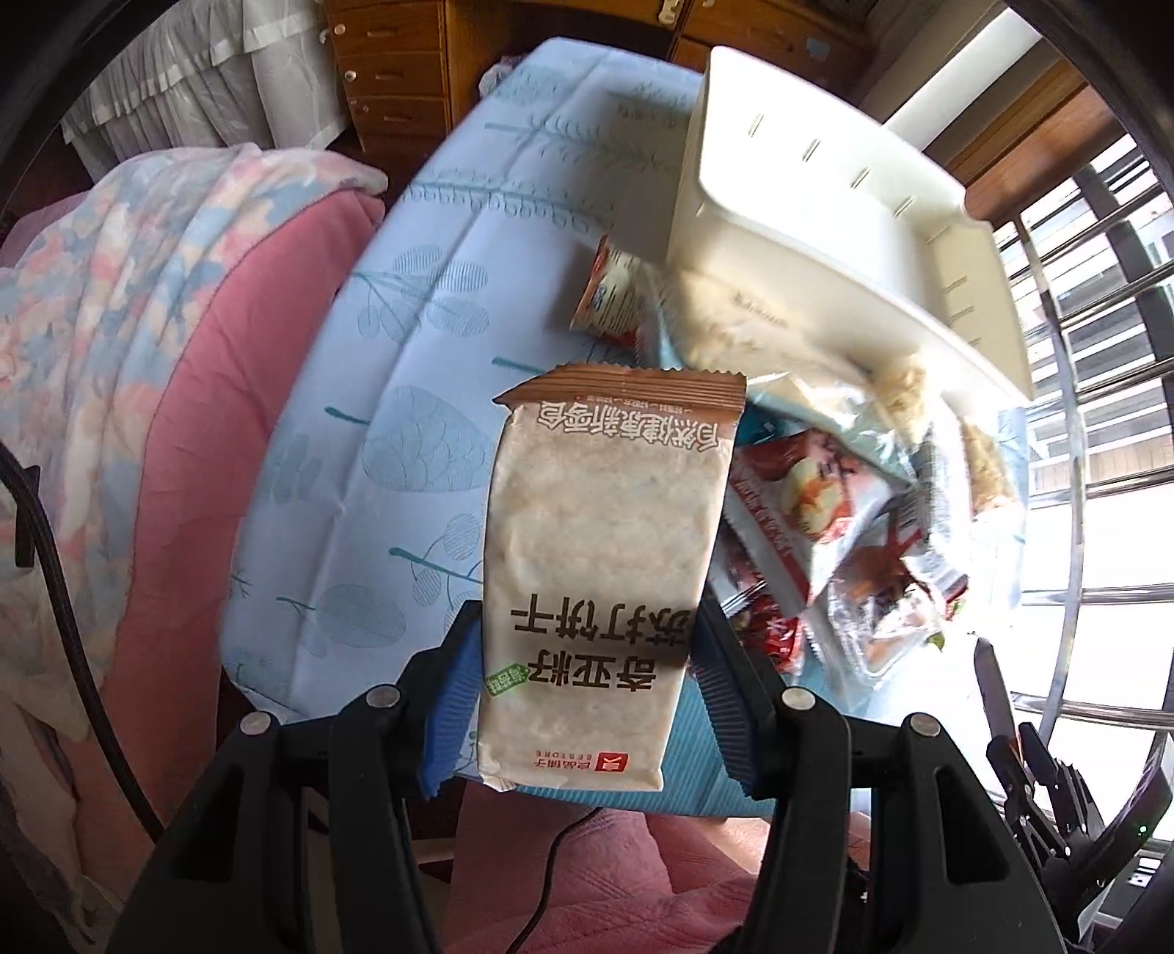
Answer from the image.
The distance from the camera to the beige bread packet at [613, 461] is 11 centimetres.
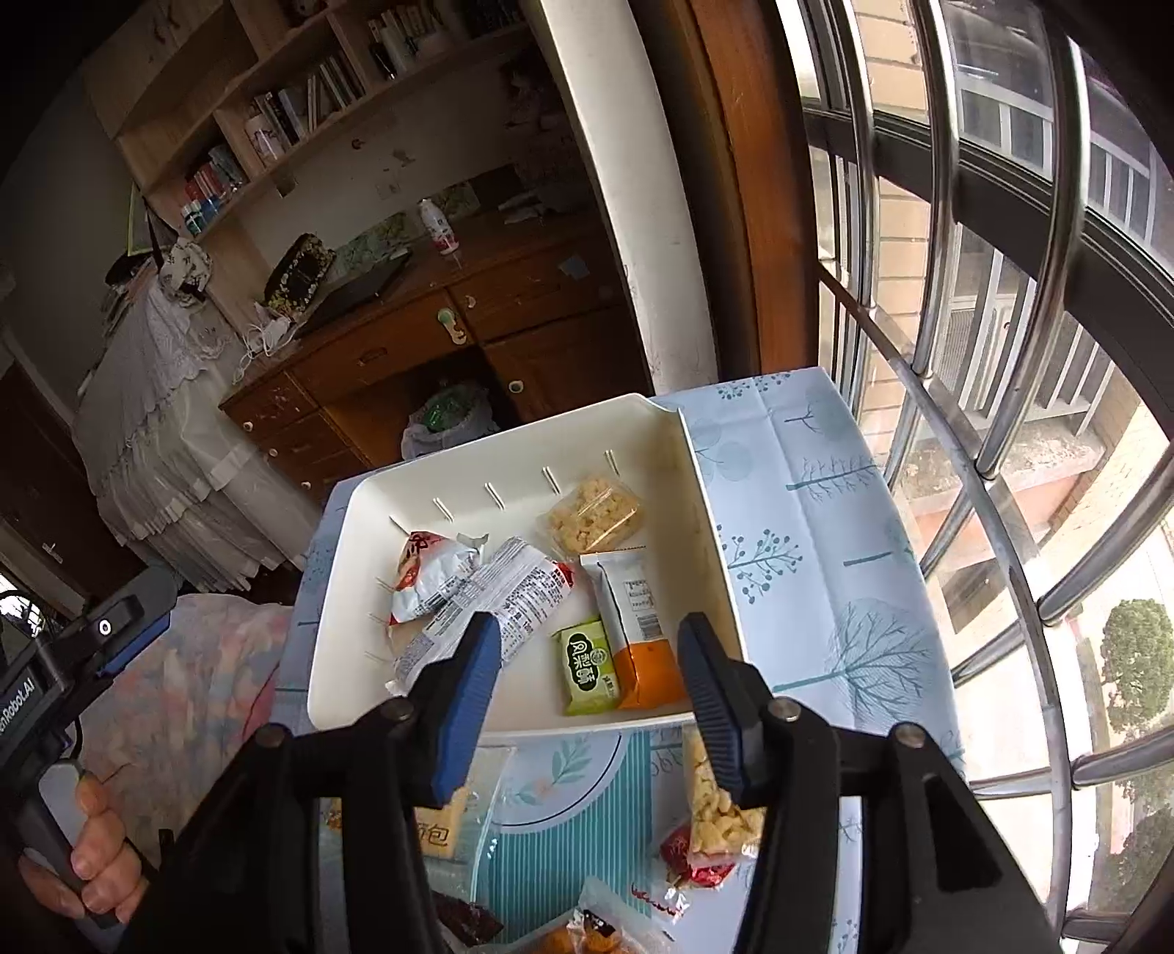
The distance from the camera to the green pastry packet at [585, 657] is 31 centimetres.
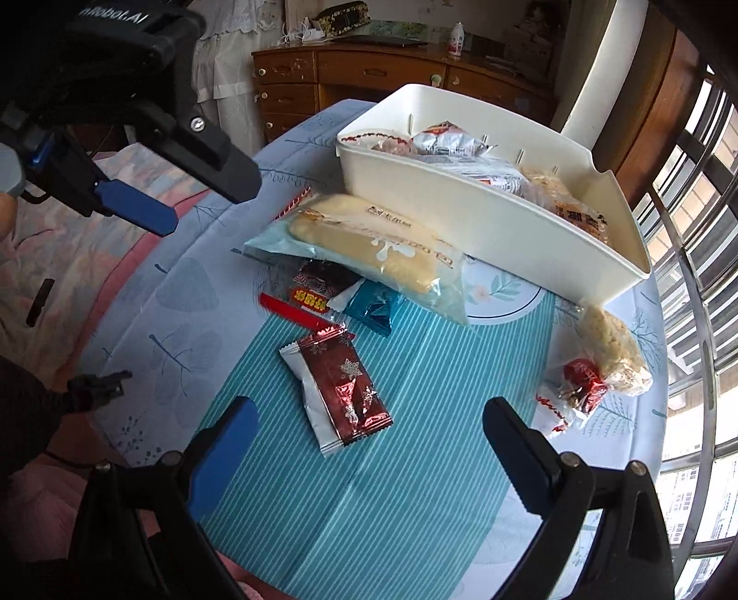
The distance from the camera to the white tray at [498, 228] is 21 centimetres.
